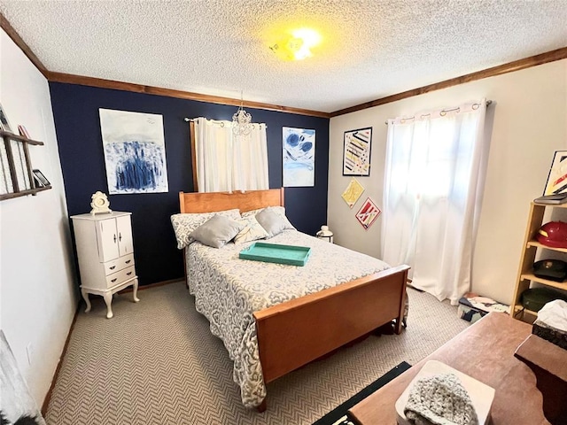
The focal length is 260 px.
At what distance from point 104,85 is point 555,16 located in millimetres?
3691

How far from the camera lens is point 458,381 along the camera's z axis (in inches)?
29.2

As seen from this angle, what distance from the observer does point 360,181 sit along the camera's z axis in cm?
390

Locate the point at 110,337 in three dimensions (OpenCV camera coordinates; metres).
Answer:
(-1.51, 1.09, 2.25)

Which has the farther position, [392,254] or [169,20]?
[392,254]

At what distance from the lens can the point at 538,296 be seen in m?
2.09

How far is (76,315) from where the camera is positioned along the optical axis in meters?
2.57

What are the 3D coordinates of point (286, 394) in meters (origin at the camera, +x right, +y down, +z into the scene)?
(0.02, 1.20, 1.70)

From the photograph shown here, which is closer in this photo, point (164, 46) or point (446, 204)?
point (164, 46)

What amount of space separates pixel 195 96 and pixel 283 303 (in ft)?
8.91

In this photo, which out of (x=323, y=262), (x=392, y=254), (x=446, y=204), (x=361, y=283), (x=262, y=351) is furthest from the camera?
(x=392, y=254)

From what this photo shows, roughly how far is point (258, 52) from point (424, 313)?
288 cm

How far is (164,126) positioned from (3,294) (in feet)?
7.49

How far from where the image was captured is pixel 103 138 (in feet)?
9.06

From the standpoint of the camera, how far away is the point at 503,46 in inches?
77.1

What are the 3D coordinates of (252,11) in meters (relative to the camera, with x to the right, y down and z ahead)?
(-0.19, -1.19, 1.52)

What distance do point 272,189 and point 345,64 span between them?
1.88 metres

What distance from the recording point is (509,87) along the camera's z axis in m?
2.30

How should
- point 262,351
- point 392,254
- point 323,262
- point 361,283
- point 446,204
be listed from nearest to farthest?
point 262,351, point 361,283, point 323,262, point 446,204, point 392,254

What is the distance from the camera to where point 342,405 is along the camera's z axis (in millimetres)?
1604

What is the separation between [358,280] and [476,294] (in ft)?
5.39

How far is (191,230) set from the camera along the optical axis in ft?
9.52

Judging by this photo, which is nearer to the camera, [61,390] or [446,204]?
[61,390]
